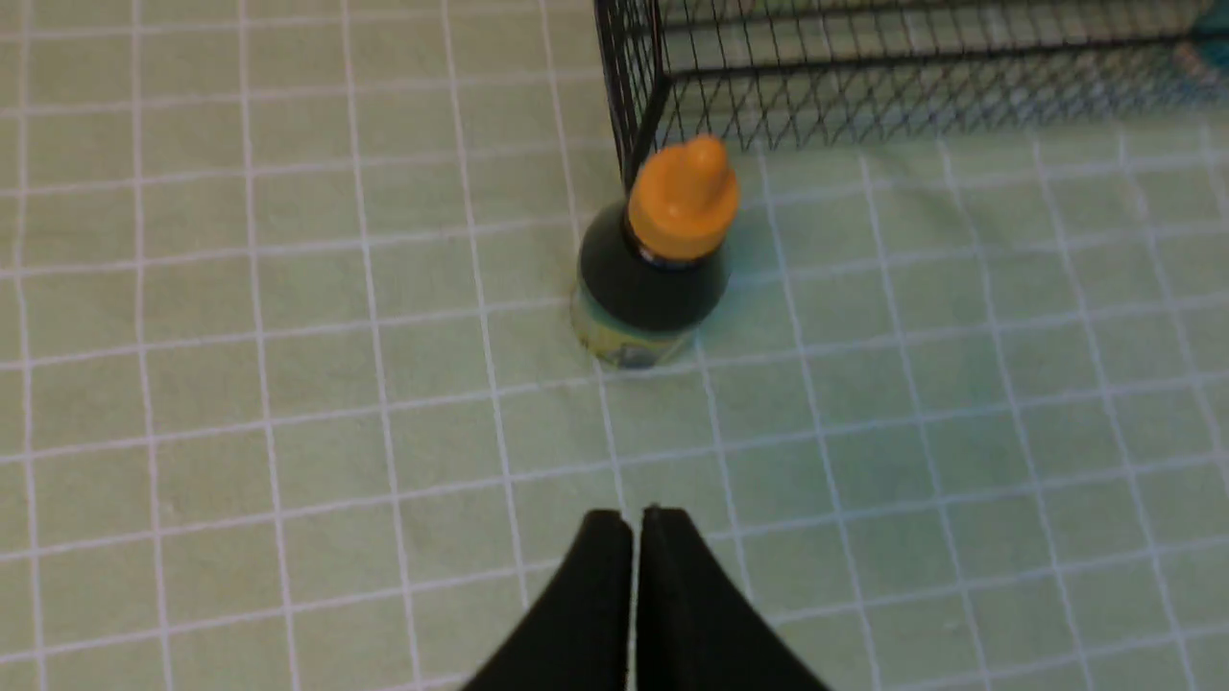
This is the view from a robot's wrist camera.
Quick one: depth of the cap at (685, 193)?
24 centimeters
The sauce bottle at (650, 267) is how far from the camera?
28 centimeters
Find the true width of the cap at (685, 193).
3 centimeters
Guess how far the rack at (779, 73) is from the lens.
31 centimeters
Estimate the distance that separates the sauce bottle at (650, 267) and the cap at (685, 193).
4 centimeters
